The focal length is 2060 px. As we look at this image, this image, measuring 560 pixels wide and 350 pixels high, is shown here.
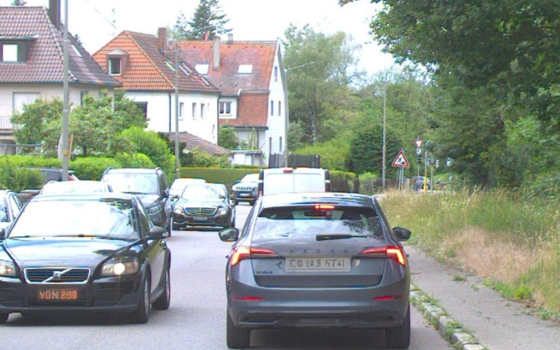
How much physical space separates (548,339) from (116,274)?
4.95 m

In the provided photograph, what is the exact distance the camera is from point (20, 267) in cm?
2215

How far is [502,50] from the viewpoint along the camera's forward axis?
3559cm

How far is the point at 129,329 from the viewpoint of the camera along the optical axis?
22.0 metres

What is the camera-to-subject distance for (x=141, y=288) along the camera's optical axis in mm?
21922

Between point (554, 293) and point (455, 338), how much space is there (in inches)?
182

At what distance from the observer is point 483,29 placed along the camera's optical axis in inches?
1340

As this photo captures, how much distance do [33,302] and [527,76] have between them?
1626 cm

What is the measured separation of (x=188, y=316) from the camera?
80.3 feet

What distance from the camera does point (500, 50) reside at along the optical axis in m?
35.6

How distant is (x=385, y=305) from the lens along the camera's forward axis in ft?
59.2

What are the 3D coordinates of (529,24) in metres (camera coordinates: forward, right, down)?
(37.96, 4.59, -2.76)

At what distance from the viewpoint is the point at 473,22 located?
34.2 m

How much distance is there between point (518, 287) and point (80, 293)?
8.19m

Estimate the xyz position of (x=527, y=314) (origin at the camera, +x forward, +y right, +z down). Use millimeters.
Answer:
(23338, 2812, 1577)

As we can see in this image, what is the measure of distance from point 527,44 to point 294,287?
67.6ft

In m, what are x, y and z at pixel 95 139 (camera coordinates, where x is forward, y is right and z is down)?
(78.53, -7.02, -1.36)

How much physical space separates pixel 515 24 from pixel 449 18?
9.43 ft
